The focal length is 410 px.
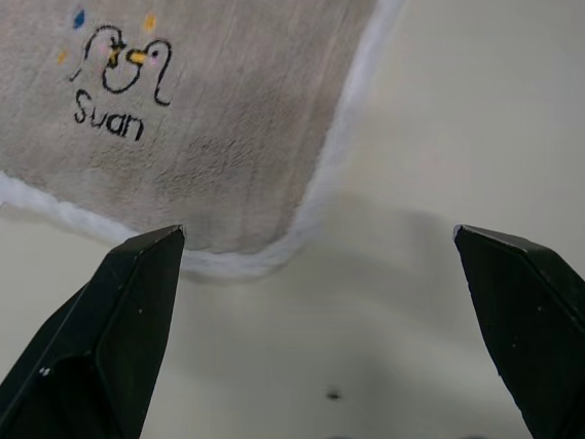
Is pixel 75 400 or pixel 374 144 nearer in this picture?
pixel 75 400

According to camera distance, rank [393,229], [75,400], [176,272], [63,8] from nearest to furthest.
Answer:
[75,400] < [176,272] < [393,229] < [63,8]

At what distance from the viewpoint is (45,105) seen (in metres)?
0.173

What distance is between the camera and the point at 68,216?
6.44 inches

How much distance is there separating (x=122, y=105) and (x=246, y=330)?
104 millimetres

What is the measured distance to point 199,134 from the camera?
15.6cm

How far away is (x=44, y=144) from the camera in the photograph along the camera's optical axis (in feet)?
0.559

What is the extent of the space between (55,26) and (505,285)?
0.675 ft

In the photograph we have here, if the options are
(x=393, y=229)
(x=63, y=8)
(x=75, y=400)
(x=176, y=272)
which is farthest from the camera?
(x=63, y=8)

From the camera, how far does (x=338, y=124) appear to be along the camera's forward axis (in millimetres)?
148

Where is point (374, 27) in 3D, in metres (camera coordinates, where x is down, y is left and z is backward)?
(-0.072, -0.031, -0.151)

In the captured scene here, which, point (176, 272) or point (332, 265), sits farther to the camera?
point (332, 265)

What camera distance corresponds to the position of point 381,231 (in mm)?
139

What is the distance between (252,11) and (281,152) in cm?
6.1

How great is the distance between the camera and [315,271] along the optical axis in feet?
0.462

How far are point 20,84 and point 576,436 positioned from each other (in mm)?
225

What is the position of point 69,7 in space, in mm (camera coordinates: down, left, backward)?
(-96, 101, -180)

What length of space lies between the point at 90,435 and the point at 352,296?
0.295 ft

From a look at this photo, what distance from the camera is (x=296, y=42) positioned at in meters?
0.155

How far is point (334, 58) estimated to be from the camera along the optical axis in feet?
0.499

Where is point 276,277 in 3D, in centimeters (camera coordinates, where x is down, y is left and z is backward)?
(2.0, 0.6, -14.3)

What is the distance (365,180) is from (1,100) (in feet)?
0.547

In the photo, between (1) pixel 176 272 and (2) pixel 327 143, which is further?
(2) pixel 327 143
